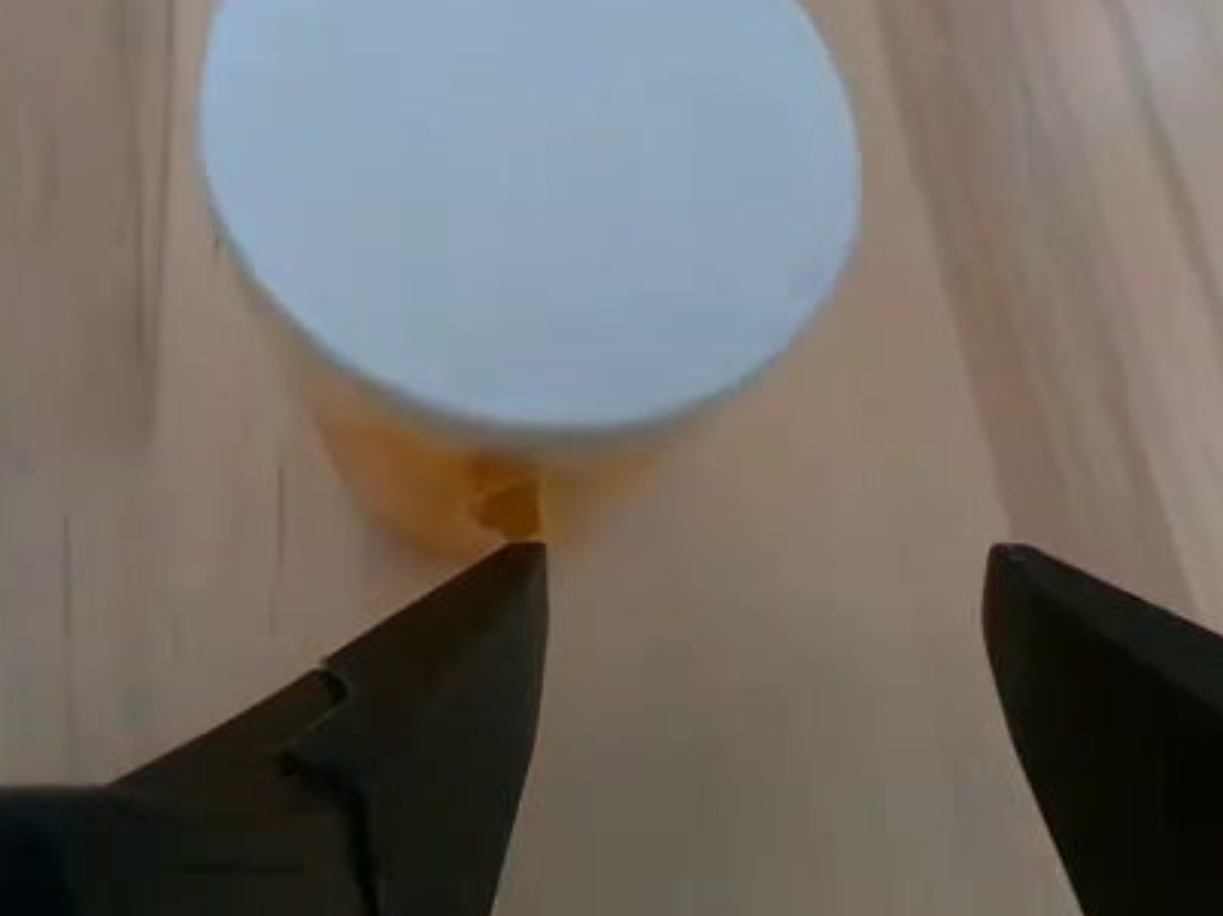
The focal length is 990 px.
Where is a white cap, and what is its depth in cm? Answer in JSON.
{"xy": [526, 128], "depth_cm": 6.5}
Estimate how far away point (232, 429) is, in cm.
12.0
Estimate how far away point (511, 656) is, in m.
0.088
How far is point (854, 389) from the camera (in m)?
0.143
